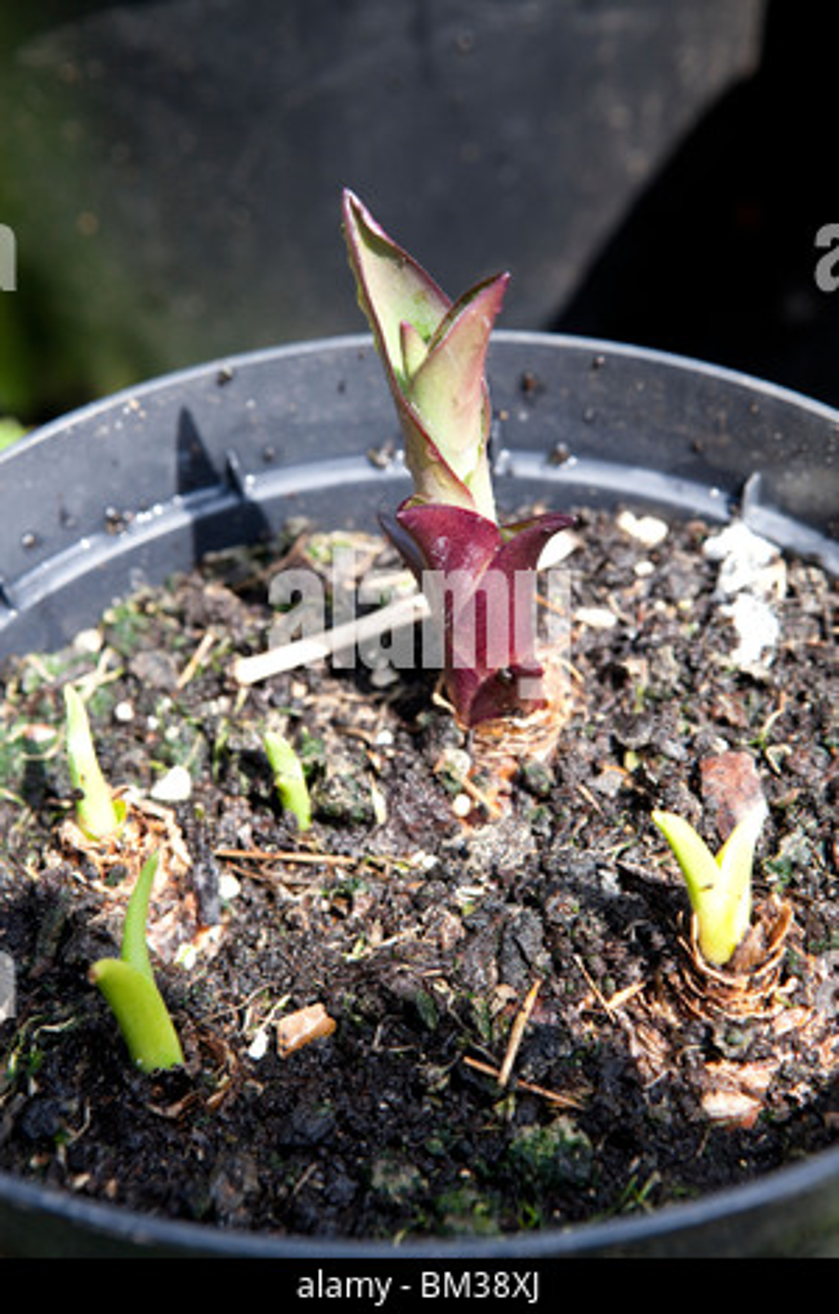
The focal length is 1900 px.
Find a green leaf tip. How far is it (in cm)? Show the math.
Location: (429, 362)
Edge pixels: (350, 191), (488, 518)
Size in the image = √((488 - 350)² + (518 - 191)²) = 355 px
Real size ≈ 6.0 cm
Depth = focal length · real size / size in the image = 1900 · 6.0 / 355 = 32.1 cm
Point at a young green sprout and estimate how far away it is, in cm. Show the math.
Location: (451, 476)
Edge pixels: (356, 197), (507, 717)
Size in the image = √((507 - 356)² + (717 - 197)²) = 541 px
Real size ≈ 9.5 cm
Depth = focal length · real size / size in the image = 1900 · 9.5 / 541 = 33.4 cm
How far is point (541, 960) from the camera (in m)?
0.338
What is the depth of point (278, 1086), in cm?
32.6
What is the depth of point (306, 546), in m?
0.416
